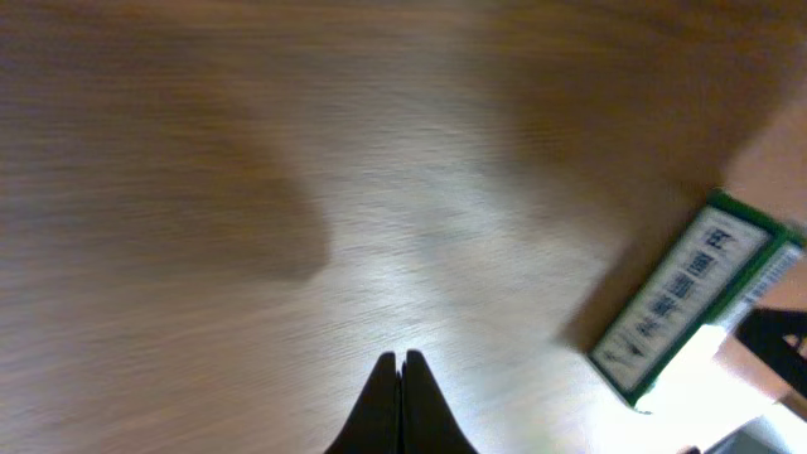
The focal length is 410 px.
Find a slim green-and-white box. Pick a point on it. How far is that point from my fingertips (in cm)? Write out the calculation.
Where the fingertips would meet: at (400, 372), depth ~ 9.5 cm
Slim green-and-white box: at (735, 251), depth ~ 16.3 cm
Forward = object depth - fingertip depth = 16.3 - 9.5 = 6.8 cm
Right of the fingertips ~ 13.4 cm
Down from the fingertips ~ -2.4 cm
Straight-line distance = sqrt(forward**2 + right**2 + down**2) = sqrt(6.8**2 + 13.4**2 + (-2.4)**2) = 15.2 cm
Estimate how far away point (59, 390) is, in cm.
8.5
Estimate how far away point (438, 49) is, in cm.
8.4
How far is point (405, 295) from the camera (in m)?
0.119
